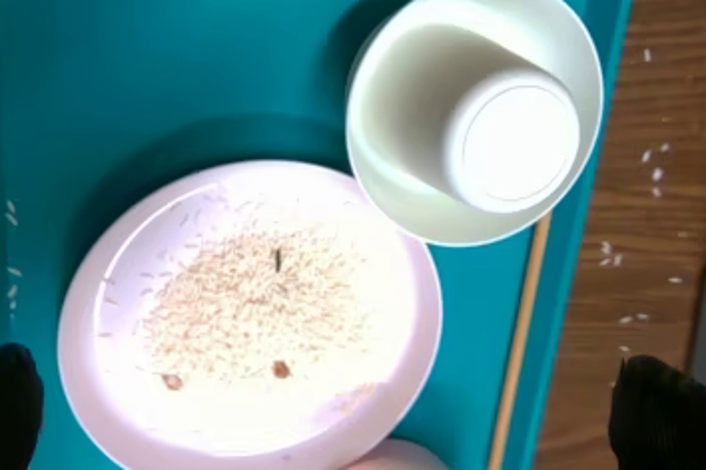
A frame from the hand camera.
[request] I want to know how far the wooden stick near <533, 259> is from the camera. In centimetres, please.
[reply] Roughly 35.8 centimetres.
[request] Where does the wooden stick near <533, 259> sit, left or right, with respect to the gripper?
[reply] Should be right.
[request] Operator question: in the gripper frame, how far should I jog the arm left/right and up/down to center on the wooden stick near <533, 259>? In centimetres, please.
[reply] Shift 11.3 centimetres to the right and 13.9 centimetres down.
